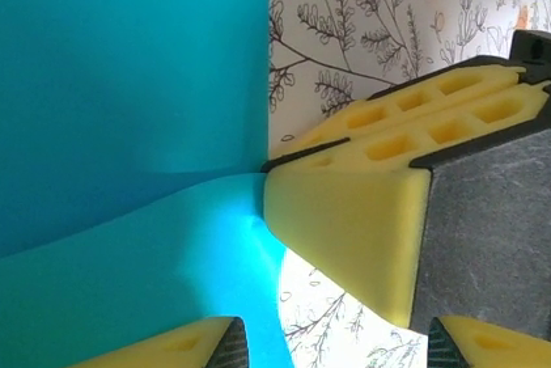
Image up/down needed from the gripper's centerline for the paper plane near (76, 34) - Up
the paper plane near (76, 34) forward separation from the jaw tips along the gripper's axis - 0.011 metres
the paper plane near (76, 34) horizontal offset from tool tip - Left: 0.042 metres
